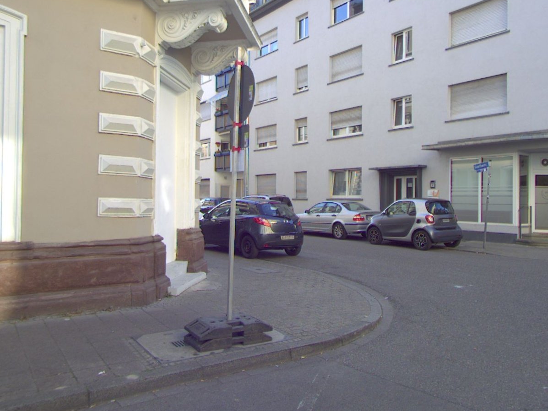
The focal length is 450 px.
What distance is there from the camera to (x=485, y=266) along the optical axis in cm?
1012

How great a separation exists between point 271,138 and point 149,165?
21.1 meters

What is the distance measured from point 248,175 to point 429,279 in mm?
20527

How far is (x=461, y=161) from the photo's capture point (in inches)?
683

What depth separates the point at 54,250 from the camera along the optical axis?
547 cm

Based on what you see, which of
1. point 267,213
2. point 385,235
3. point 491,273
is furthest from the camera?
point 385,235

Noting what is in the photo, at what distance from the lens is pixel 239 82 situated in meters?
4.73

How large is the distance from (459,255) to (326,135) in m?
11.7

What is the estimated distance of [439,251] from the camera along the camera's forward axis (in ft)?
41.2

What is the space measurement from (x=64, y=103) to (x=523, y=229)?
15609mm

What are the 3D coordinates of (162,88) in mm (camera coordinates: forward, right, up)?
(7621, -1921, 1938)

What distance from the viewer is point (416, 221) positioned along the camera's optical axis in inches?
556

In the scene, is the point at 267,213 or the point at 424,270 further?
the point at 267,213

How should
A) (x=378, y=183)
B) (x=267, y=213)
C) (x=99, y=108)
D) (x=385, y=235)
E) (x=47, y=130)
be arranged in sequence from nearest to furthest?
(x=47, y=130) → (x=99, y=108) → (x=267, y=213) → (x=385, y=235) → (x=378, y=183)

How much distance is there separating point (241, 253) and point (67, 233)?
20.0ft

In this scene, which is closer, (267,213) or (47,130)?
(47,130)

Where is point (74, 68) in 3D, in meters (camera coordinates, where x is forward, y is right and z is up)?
(5.61, -2.56, 1.69)

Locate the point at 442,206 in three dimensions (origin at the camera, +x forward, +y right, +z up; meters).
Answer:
(14.73, 5.34, -0.01)

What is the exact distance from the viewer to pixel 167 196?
7.99 meters

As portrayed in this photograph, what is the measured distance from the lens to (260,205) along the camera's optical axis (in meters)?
12.6

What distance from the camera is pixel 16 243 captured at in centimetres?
521

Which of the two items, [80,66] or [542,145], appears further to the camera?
[542,145]

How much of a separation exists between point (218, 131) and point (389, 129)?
50.2 feet
